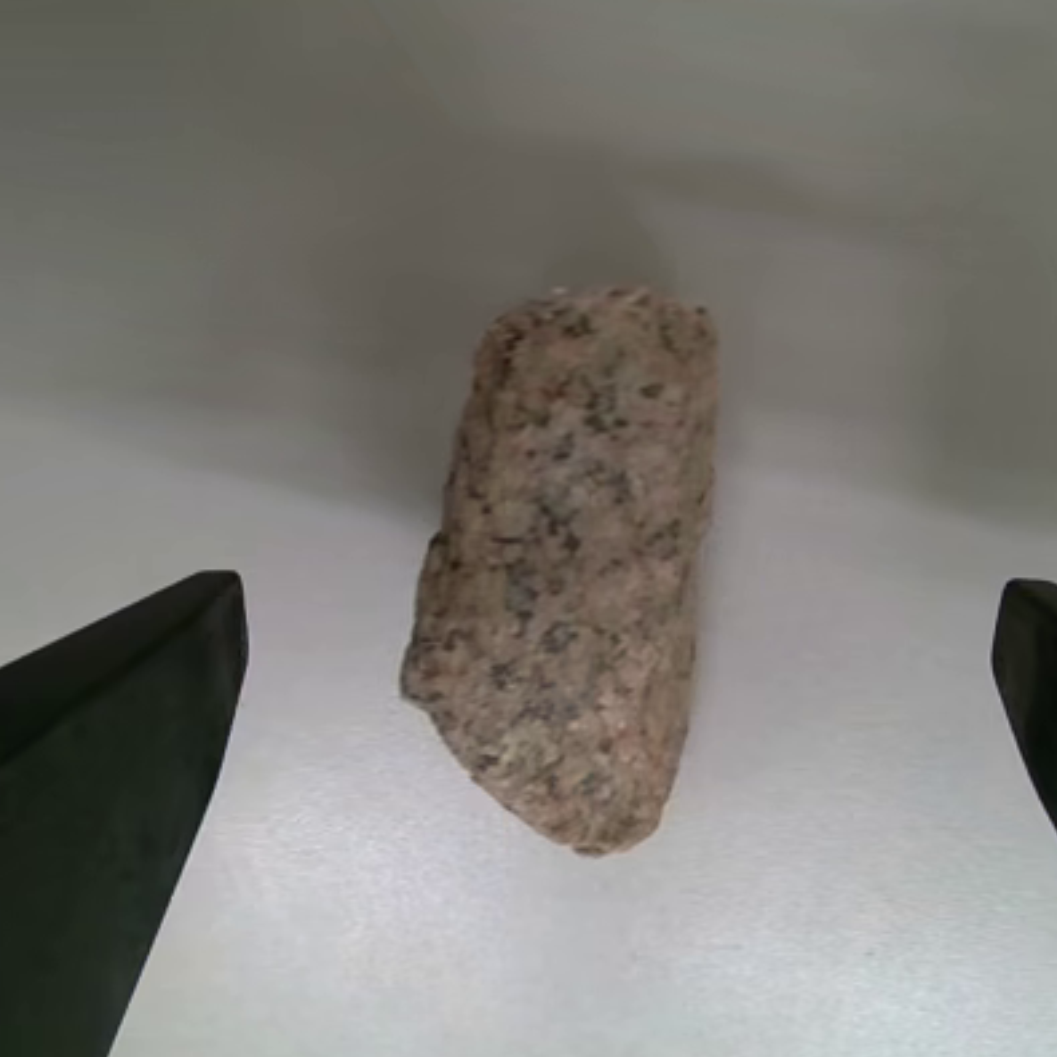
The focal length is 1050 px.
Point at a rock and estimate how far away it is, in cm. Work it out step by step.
Position in the image: (552, 646)
Opposite edges: (532, 825), (585, 295)
Size in pixels = √((585 - 532)² + (825 - 295)²) = 533 px
True size ≈ 5.8 cm
Distance from the camera = focal length × true size / size in pixels = 1050 × 5.8 / 533 = 11.4 cm
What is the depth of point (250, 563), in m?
0.15
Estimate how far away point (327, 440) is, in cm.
14.5
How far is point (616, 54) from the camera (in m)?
0.14
